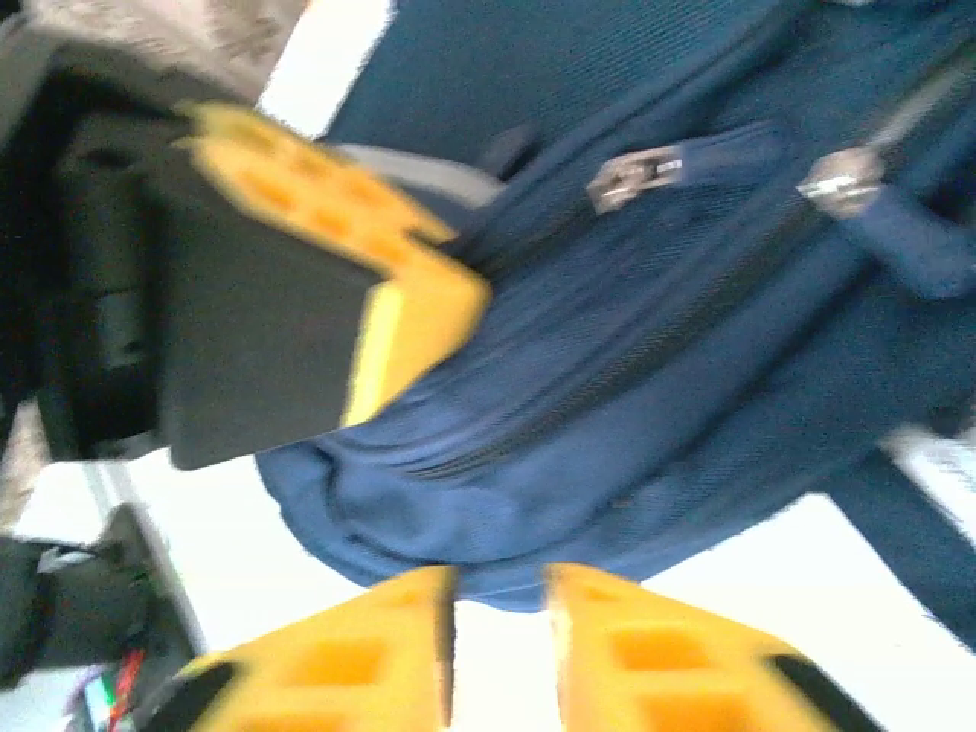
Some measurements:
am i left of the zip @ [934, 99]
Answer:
yes
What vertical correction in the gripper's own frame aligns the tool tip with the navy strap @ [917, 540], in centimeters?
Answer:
Move 4.7 cm down.
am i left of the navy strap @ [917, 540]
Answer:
yes
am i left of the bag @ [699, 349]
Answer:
yes
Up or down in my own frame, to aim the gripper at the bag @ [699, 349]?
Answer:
Move up.
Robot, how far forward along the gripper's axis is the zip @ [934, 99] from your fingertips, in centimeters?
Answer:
6.4 cm ahead.
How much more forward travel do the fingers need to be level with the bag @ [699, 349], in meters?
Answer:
About 0.048 m.
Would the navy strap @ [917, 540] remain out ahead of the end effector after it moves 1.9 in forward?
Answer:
yes
